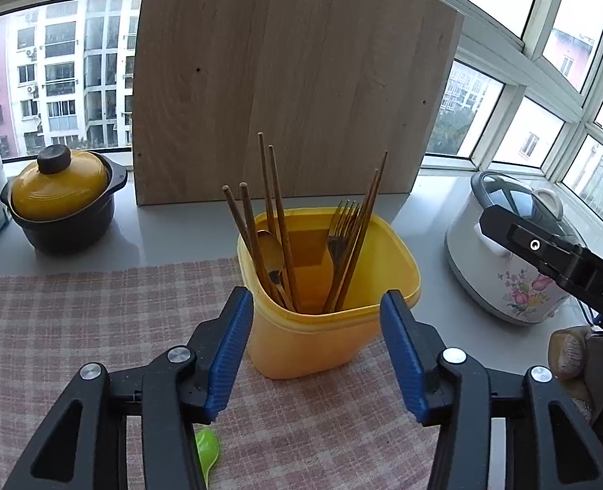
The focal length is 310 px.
> Is the fork or the spot at (x=509, y=53) the nearer one? Reply in plain English.
The fork and the spot at (x=509, y=53) differ in depth, and the closer of them is the fork.
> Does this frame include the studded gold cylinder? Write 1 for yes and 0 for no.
0
> How far does the camera sit from the wooden spoon? Reply in plain English.
The range from the camera to the wooden spoon is 0.260 meters.
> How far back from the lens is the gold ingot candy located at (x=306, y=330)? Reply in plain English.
I can't tell, because I don't see any gold ingot candy.
> The spot at (x=79, y=105): less than 0.3 meters from camera? Write 1 for yes and 0 for no.
0
> depth of the yellow tub
Reply in plain English.
From the look of it, the yellow tub is 0.217 meters from the camera.
> Determine the distance from the spot at (x=223, y=338) to the spot at (x=308, y=103). Reply in plain English.
The distance from the spot at (x=223, y=338) to the spot at (x=308, y=103) is 0.428 meters.
